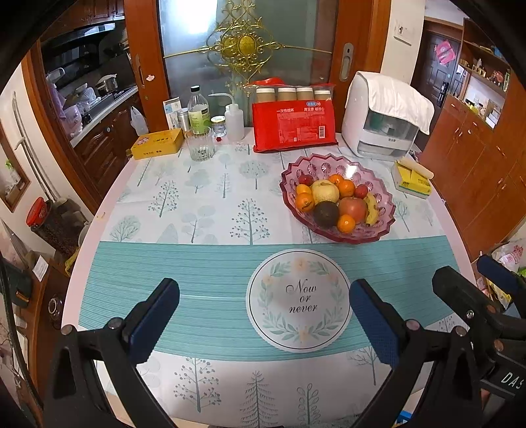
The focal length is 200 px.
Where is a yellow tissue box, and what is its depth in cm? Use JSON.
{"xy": [159, 143], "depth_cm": 58.5}
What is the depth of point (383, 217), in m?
0.401
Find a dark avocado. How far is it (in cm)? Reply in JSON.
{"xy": [325, 211], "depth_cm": 38.5}
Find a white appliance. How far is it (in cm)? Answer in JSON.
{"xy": [386, 113], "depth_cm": 44.3}
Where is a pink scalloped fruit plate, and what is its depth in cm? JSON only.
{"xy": [320, 167], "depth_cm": 50.8}
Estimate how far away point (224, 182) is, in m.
0.530
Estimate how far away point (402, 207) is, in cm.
49.2
